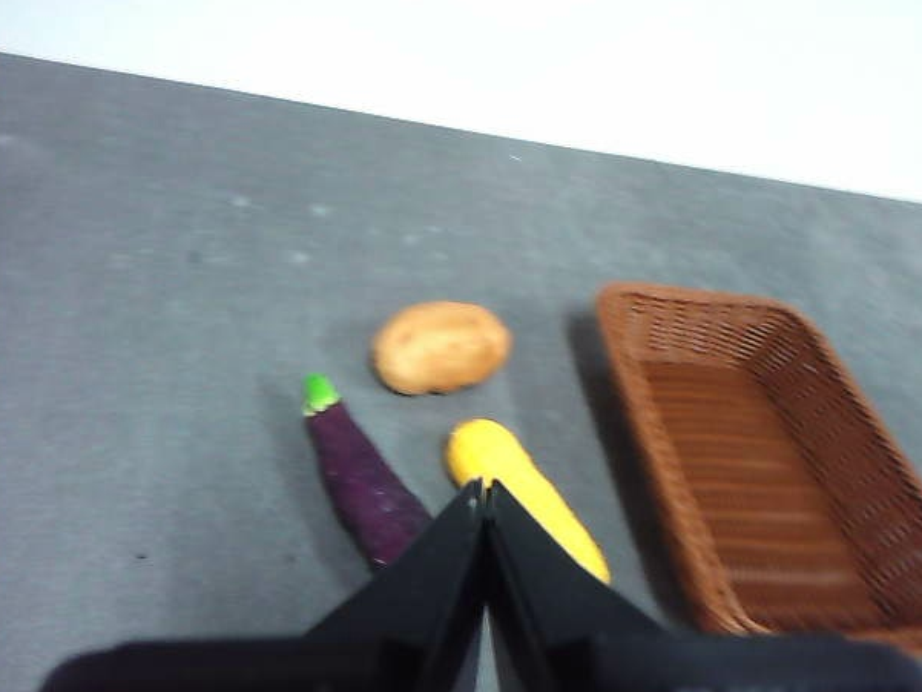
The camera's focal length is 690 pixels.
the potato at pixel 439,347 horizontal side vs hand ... Left
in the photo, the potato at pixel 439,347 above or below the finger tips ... Above
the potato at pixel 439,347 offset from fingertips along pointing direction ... 0.310 meters
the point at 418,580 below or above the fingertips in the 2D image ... Below
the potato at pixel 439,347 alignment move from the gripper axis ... Left: 0.029 meters, down: 0.077 meters
